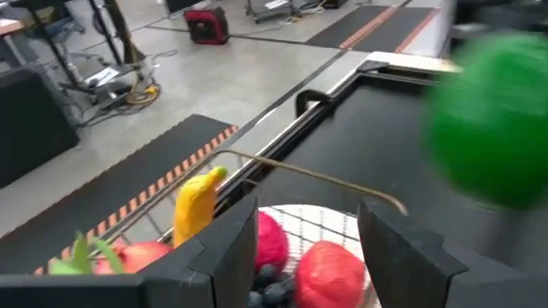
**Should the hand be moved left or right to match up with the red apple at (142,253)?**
left

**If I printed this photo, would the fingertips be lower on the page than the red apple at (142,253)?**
no

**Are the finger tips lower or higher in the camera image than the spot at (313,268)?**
higher

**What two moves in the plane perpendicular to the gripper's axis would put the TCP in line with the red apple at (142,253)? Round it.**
12 cm to the left / 10 cm down

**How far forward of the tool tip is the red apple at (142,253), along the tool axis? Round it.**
10 cm

